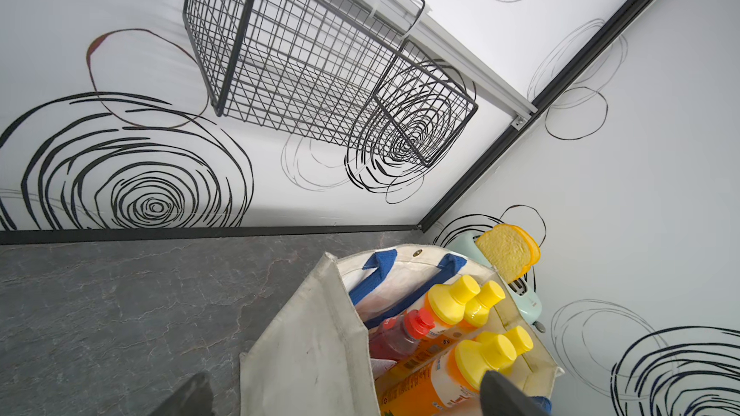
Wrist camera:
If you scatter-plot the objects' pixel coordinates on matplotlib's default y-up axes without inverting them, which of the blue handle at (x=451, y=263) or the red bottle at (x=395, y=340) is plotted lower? the blue handle
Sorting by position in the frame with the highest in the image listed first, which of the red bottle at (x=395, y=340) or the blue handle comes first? the blue handle
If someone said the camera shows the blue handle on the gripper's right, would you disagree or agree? agree
